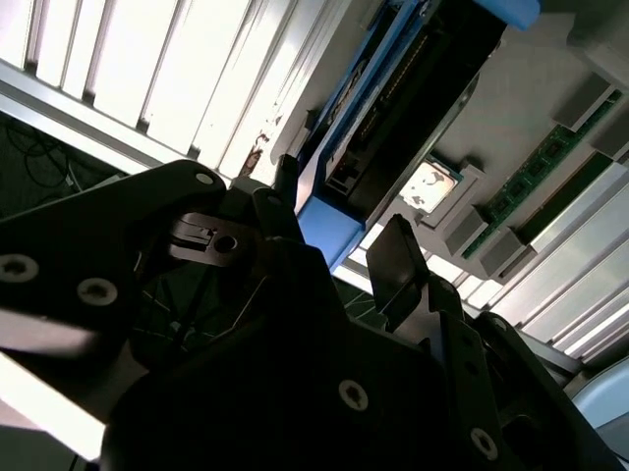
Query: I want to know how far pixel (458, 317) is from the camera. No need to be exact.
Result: 11 centimetres.
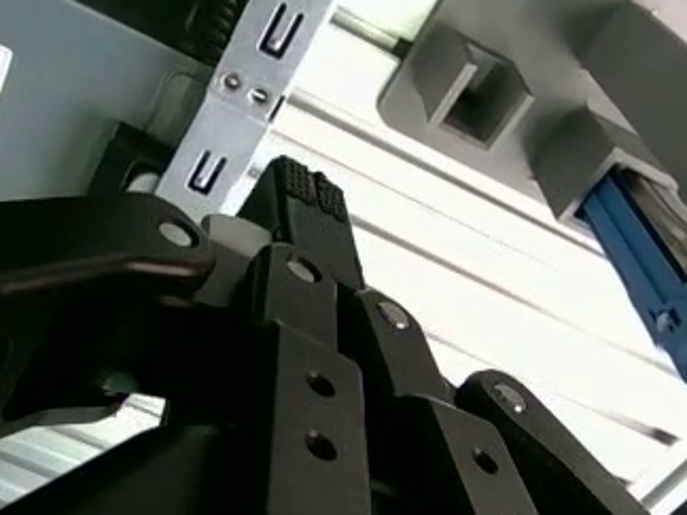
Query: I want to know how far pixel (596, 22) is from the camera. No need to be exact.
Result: 35 centimetres.
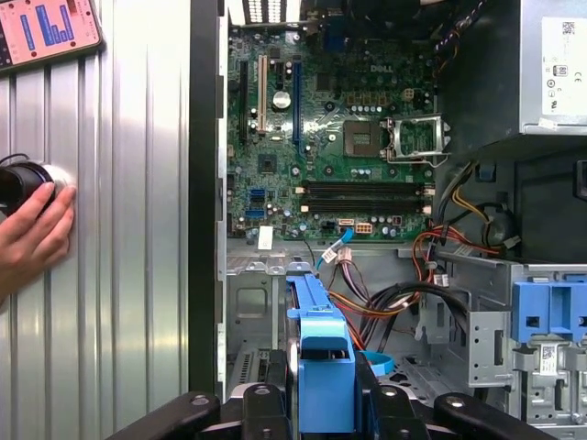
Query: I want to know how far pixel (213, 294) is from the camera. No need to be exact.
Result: 26 centimetres.
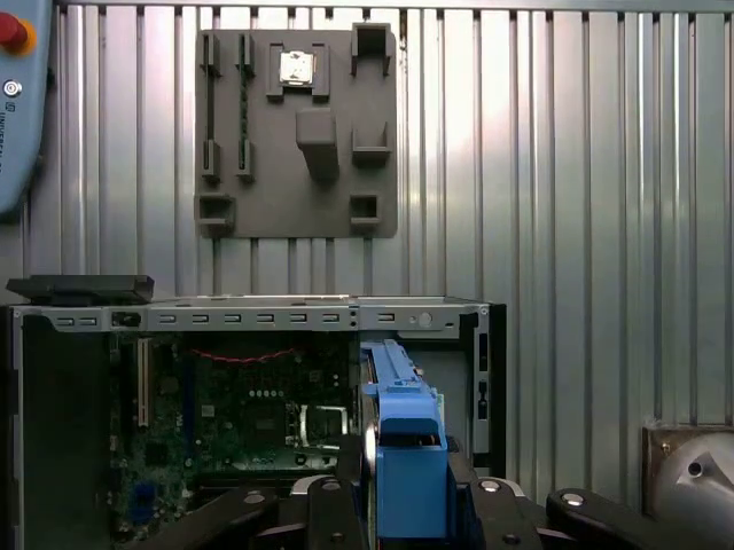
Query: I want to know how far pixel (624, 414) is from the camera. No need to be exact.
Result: 49 centimetres.
